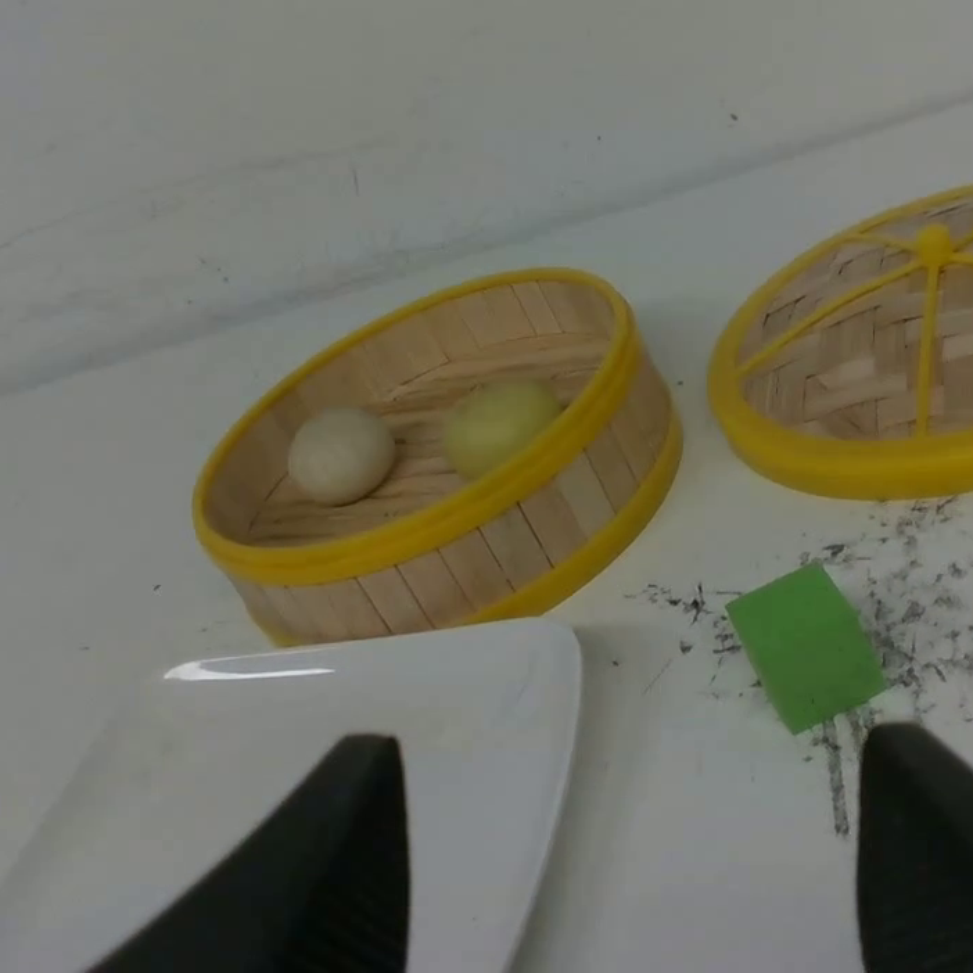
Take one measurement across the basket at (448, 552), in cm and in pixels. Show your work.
Physical span ≈ 20.2 cm
Edges: (232, 580), (655, 369)
Span in the image = sqrt((655 - 232)^2 + (580 - 369)^2) = 473 px
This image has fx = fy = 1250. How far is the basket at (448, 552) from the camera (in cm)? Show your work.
Distance = focal length * physical span / span in the image = 1250 * 20.2 / 473 = 53.4 cm
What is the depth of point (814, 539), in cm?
48.3
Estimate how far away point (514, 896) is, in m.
0.392
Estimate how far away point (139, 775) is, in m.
0.527
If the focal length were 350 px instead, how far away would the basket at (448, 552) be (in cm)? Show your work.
Distance = focal length * physical span / span in the image = 350 * 20.2 / 473 = 14.9 cm
